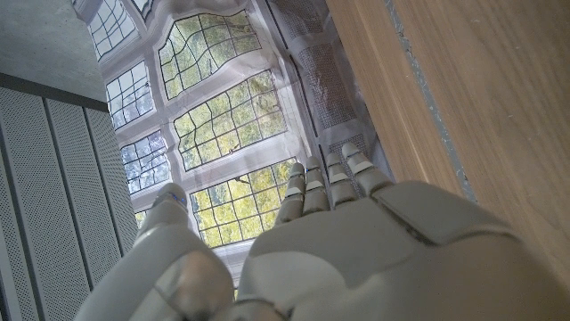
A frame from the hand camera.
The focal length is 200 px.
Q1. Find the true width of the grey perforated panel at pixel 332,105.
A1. 3.4 in.

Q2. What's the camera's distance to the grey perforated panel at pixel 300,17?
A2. 21.7 in.

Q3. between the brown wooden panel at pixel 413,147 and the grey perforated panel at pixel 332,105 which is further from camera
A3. The grey perforated panel.

